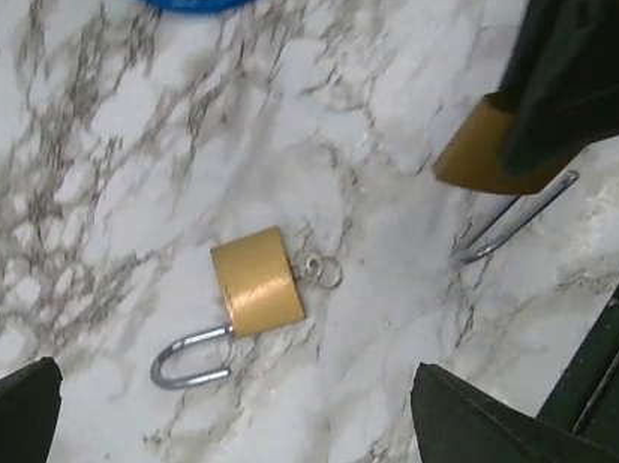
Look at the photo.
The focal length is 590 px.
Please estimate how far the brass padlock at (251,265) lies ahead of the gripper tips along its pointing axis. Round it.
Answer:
0.20 metres.
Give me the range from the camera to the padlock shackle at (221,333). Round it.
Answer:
0.42 metres.
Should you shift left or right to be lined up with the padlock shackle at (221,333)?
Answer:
Left.
